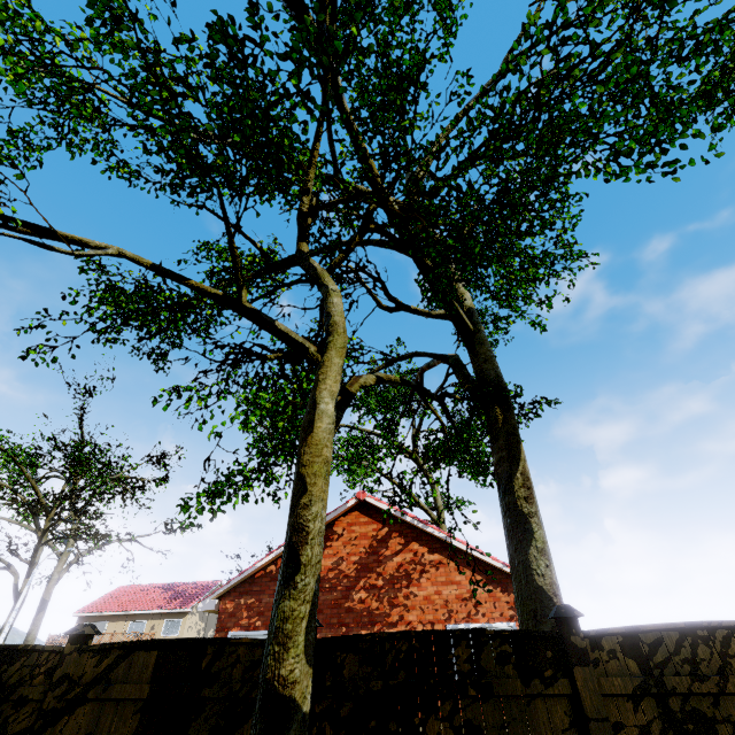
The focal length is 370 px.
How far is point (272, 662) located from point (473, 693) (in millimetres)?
2323

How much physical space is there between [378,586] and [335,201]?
1152cm

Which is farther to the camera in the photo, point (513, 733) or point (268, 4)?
point (268, 4)

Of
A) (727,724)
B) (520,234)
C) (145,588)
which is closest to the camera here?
(727,724)

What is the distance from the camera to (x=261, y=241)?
21953mm

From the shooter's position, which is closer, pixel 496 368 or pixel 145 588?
pixel 496 368

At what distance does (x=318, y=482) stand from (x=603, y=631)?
3.45m

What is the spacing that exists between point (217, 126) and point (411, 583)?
42.1 ft

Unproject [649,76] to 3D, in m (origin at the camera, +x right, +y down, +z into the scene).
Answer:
(6.28, -6.49, 8.19)

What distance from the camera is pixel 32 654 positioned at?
4840 millimetres

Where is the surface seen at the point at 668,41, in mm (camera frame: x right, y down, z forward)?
(6703, -7240, 8172)

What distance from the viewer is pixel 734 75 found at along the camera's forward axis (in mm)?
6785

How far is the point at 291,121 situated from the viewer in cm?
384

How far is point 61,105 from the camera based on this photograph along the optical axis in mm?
14438

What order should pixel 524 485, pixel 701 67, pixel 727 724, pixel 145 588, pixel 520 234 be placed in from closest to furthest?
pixel 727 724
pixel 520 234
pixel 524 485
pixel 701 67
pixel 145 588

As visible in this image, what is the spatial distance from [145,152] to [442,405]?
806cm

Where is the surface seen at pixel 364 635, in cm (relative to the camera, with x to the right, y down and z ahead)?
(-3, 314, 430)

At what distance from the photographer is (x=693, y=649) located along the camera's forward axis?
3766 millimetres

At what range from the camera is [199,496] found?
6535mm

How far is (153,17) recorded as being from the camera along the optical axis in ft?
31.8

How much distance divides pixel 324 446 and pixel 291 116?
354 centimetres

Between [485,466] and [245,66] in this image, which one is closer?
[245,66]

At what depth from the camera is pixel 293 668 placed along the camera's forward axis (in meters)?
2.90
